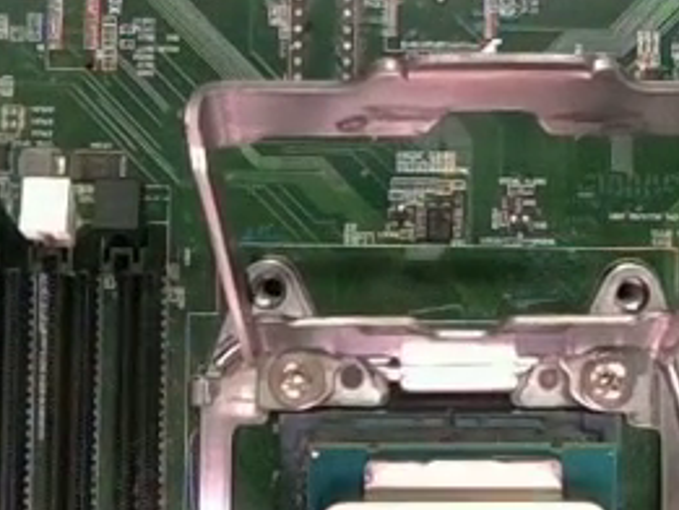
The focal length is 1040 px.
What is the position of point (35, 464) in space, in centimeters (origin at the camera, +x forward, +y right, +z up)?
(16.3, -4.6, -3.2)

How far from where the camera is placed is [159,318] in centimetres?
16.2

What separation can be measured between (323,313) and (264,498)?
0.029 meters

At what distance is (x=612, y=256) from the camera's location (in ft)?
0.530

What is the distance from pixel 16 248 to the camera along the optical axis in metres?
0.158

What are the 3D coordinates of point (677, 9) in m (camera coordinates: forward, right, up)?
(0.159, 0.054, 0.039)

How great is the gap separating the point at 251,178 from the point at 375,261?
2.4cm

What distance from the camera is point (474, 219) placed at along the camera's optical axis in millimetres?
162

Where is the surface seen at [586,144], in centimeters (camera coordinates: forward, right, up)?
(16.2, 4.0, 1.8)

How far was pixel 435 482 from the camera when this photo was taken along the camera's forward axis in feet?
0.516

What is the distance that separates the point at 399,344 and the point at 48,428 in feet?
0.181

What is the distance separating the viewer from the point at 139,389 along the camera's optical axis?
163 mm

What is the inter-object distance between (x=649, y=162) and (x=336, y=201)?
0.050 metres

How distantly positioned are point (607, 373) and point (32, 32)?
4.09 inches

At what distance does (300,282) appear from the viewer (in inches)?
6.42

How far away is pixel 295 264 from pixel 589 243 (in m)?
0.046

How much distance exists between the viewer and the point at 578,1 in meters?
0.160

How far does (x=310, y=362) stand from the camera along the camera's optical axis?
158 mm
